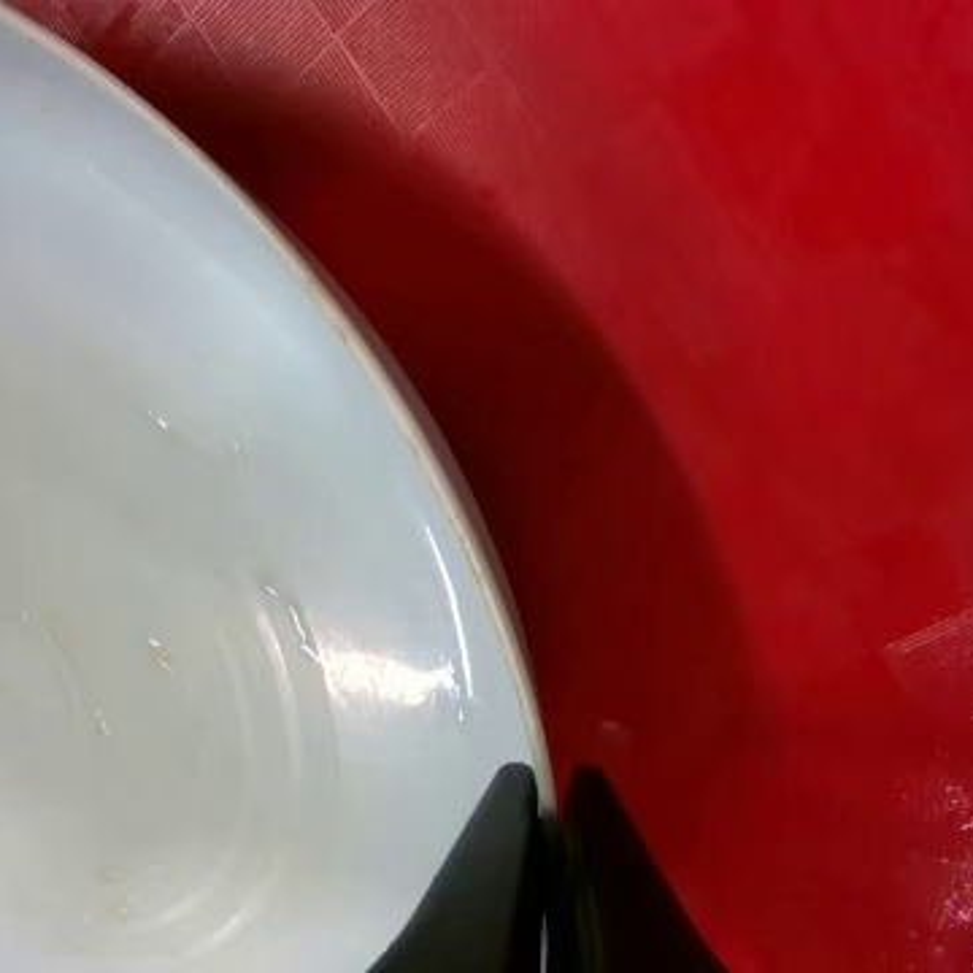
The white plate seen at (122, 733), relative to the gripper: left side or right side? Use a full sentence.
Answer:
In the photo, the white plate is found to the left of the gripper.
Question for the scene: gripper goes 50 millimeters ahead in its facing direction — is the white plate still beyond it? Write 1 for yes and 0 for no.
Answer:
0
